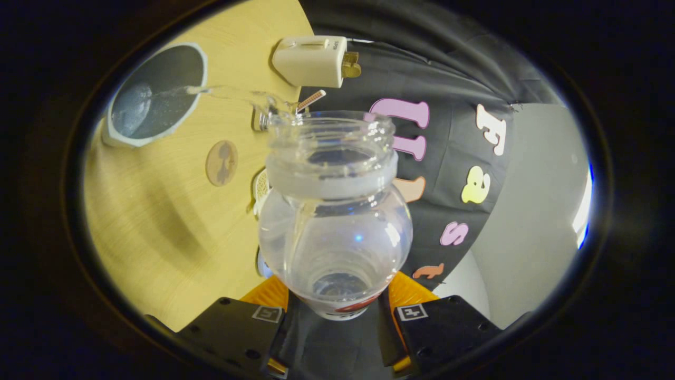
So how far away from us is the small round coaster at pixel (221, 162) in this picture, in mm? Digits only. 242
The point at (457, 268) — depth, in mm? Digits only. 1368
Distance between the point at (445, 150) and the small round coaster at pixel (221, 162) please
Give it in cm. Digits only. 93
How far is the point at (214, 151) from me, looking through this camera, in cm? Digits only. 22
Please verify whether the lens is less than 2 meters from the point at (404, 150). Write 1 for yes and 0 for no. 1
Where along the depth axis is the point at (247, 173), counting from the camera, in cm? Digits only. 34
